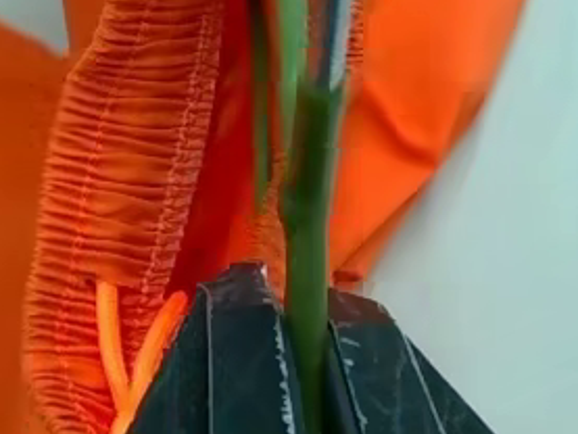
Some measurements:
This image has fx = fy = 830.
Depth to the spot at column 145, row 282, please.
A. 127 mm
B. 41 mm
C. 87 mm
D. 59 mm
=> A
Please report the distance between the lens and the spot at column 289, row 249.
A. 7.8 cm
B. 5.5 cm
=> A
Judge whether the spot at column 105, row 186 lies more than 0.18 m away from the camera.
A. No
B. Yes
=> A
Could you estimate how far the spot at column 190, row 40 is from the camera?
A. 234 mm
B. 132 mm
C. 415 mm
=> B
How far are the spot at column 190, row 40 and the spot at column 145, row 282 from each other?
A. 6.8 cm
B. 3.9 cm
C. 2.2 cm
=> B
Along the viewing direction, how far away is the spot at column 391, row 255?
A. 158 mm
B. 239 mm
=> B
